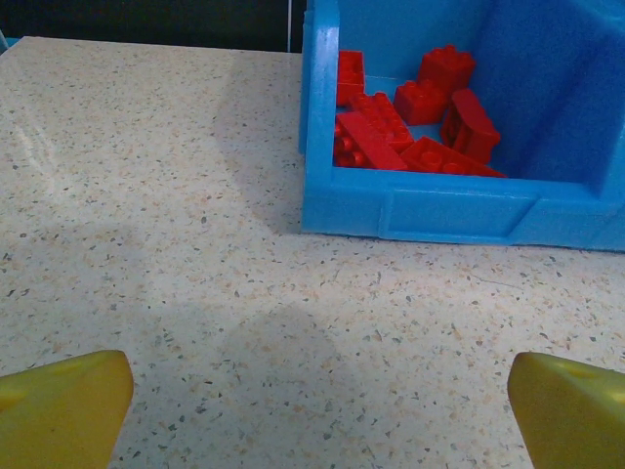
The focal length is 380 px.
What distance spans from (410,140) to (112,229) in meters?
0.197

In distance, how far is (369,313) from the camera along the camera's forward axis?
19.4 cm

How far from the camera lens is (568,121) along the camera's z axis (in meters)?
0.202

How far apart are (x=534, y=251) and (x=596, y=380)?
0.584 ft

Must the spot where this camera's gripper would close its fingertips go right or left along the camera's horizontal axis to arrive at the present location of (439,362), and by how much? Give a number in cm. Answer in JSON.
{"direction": "right", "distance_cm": 5.9}

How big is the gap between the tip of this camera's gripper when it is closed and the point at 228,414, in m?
0.084

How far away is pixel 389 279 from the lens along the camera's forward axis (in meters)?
0.209

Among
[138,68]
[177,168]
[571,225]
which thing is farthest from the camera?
[138,68]

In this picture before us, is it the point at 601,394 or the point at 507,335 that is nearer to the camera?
the point at 601,394

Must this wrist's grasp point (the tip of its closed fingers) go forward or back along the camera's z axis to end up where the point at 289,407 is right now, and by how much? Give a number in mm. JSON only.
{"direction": "forward", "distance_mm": 67}

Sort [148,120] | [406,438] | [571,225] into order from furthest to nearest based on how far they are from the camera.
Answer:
[148,120] > [571,225] > [406,438]

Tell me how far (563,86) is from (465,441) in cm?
19.2

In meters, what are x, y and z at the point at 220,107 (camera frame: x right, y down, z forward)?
(-0.076, -0.104, 0.314)

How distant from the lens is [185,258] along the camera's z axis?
0.209 m

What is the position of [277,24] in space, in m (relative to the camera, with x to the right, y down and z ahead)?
(-0.037, -0.221, 0.399)

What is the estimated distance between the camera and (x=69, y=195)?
23.4cm

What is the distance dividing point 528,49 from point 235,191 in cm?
21.1

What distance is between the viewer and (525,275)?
21.8 cm

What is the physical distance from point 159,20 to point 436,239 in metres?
0.372

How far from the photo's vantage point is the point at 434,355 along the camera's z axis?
0.594 feet

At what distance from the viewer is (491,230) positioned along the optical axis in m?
0.196

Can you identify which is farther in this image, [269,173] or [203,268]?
[269,173]

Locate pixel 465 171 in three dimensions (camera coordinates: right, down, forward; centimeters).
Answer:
(9.6, -3.9, 23.8)

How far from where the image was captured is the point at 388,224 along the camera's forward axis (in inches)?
7.55

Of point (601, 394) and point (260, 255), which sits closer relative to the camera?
point (601, 394)

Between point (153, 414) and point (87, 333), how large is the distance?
0.053 meters

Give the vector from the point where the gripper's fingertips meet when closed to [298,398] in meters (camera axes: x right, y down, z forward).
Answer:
(-0.007, 0.036, 0.070)
